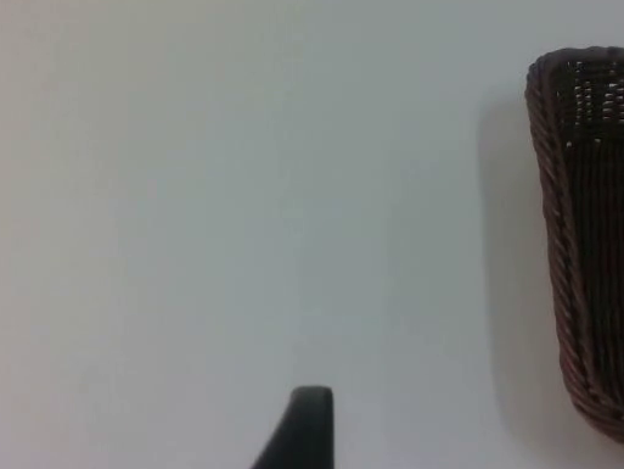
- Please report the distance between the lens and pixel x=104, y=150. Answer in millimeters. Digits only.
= 557
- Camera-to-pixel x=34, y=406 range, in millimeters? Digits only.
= 426
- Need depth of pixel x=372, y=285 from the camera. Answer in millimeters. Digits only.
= 477
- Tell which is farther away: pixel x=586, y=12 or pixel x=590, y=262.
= pixel x=586, y=12
